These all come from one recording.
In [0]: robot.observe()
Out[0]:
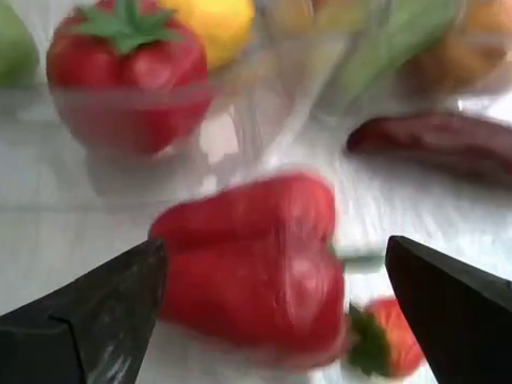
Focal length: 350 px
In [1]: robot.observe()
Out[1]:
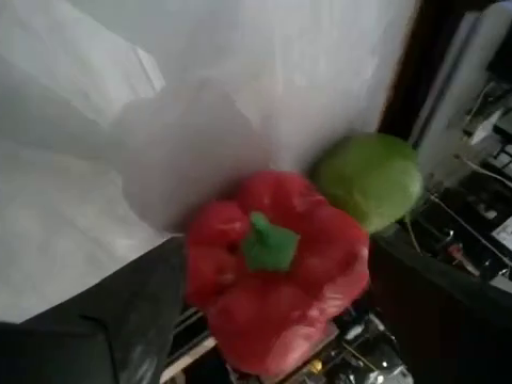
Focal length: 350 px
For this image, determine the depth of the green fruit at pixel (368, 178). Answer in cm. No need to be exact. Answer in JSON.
{"answer_cm": 16}
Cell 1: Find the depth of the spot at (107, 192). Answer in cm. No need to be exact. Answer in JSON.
{"answer_cm": 11}
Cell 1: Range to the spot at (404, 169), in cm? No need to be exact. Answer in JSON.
{"answer_cm": 16}
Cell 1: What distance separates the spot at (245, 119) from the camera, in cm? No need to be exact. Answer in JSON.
{"answer_cm": 13}
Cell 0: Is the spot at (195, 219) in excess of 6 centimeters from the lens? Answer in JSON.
{"answer": true}
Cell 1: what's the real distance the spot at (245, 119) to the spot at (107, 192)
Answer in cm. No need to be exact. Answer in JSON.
{"answer_cm": 6}
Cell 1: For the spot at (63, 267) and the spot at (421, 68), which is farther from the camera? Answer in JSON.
{"answer": "spot at (421, 68)"}
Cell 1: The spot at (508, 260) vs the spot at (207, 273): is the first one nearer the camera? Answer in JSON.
{"answer": false}
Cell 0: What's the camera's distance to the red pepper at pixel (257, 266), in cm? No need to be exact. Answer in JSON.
{"answer_cm": 11}
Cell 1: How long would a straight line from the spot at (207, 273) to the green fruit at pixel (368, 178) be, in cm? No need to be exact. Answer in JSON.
{"answer_cm": 9}
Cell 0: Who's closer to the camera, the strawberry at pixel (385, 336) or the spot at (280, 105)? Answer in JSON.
{"answer": "strawberry at pixel (385, 336)"}
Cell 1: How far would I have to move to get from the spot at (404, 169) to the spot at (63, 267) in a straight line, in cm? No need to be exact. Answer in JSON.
{"answer_cm": 15}
